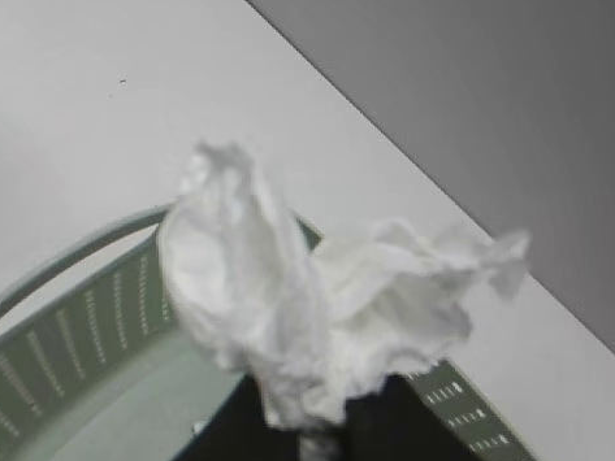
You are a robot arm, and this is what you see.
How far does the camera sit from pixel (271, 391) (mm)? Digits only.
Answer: 89
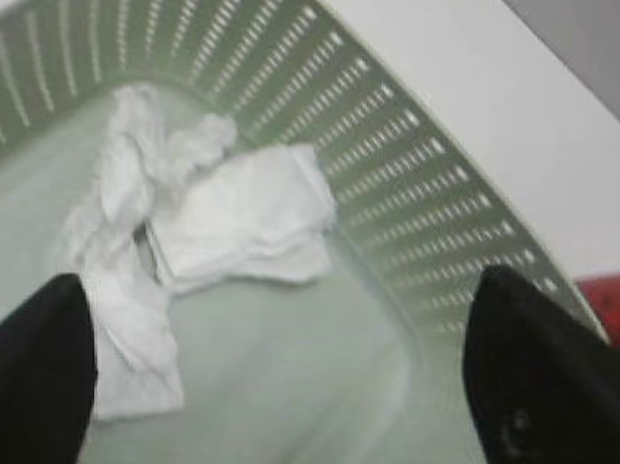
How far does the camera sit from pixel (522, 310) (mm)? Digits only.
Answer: 103
